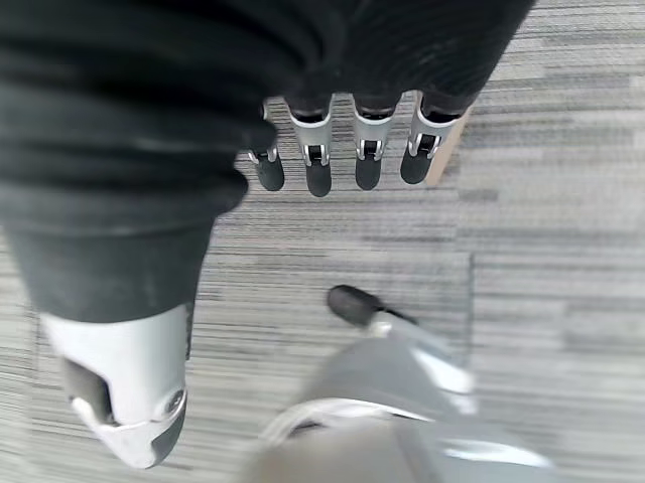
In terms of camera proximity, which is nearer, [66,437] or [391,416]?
[391,416]

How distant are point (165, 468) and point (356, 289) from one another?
0.557 metres

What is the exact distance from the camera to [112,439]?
9.0cm

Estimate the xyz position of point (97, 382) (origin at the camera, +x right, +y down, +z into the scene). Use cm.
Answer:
(-4.8, 2.9, 7.4)

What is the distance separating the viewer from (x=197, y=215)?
0.065 m

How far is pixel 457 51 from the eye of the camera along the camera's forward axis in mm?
72

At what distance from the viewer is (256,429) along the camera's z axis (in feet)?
2.105

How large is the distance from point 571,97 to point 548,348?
16.99 inches

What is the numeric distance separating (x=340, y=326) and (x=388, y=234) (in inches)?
7.77

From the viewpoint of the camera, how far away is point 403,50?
0.070m

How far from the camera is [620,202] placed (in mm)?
526

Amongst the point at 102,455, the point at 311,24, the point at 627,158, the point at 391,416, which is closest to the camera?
the point at 311,24

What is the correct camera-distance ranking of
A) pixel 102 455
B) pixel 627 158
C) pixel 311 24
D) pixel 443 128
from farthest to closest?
1. pixel 102 455
2. pixel 627 158
3. pixel 443 128
4. pixel 311 24

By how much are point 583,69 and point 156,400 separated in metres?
0.768

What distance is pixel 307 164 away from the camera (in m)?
0.176

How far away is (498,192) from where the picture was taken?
0.561 meters

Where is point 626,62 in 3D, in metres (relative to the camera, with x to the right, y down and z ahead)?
(0.540, -0.326, 0.524)

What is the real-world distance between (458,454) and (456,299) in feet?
1.491

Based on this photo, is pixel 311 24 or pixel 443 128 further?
pixel 443 128

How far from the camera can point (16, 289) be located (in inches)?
29.73

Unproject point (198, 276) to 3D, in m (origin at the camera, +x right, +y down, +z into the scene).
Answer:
(-0.027, 0.005, 0.080)

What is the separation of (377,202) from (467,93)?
516mm

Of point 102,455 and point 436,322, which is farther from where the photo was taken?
point 102,455
